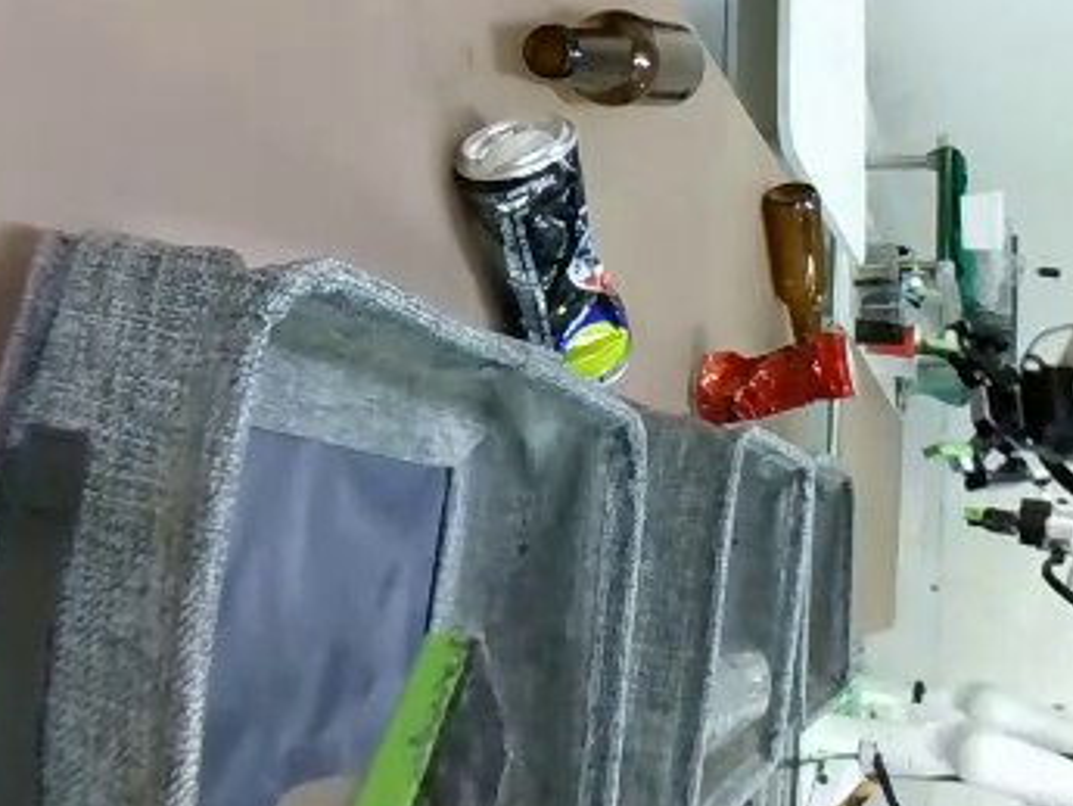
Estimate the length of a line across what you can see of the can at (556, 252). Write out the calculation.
True size: about 4.5 cm
Opposite edges: (496, 269), (592, 242)
Apparent size = sqrt((592 - 496)^2 + (269 - 242)^2) = 100 px
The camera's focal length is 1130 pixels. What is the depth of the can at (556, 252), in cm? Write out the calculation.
Distance = focal length * true size / apparent size = 1130 * 4.5 / 100 = 50.9 cm
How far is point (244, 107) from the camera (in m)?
0.36
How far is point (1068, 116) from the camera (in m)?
3.34
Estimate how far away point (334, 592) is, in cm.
40.0
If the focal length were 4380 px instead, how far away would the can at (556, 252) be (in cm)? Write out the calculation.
Distance = focal length * true size / apparent size = 4380 * 4.5 / 100 = 197.1 cm
